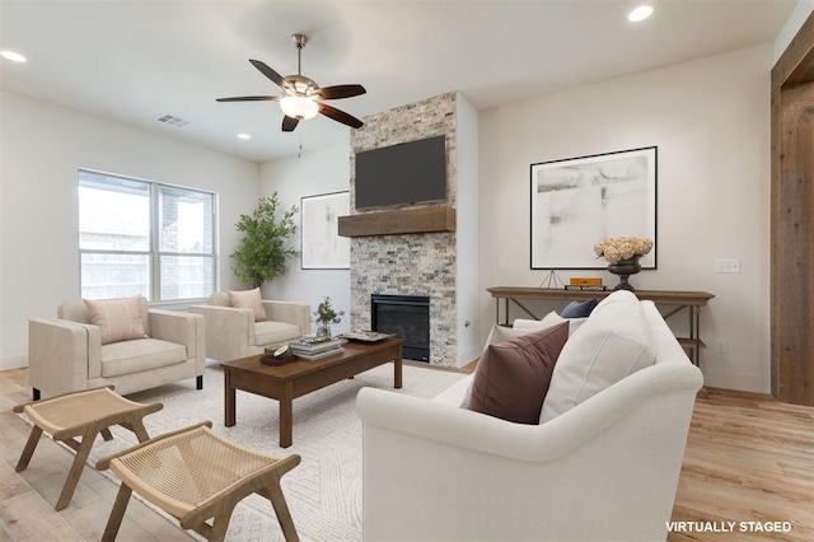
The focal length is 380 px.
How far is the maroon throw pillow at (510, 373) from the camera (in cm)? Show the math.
Endpoints: (565, 321), (528, 424)
Actual span ≈ 32.0 cm
Span in the image = √((565 − 528)² + (424 − 321)²) = 109 px
Distance = focal length × actual span ÷ span in the image = 380 × 32.0 ÷ 109 = 111.6 cm
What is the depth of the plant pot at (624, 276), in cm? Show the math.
Endpoints: (634, 255), (634, 293)
Actual span ≈ 33.0 cm
Span in the image = 293 − 255 = 38 px
Distance = focal length × actual span ÷ span in the image = 380 × 33.0 ÷ 38 = 330.0 cm
